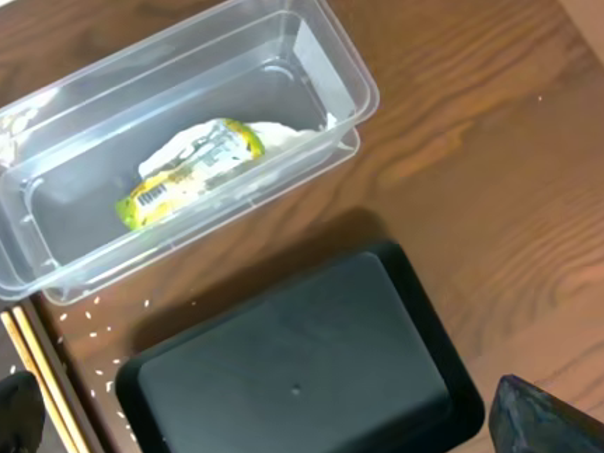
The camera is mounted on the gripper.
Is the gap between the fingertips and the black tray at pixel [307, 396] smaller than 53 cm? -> yes
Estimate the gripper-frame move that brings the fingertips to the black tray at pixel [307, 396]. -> right: 4.0 cm / down: 21.9 cm / forward: 24.4 cm
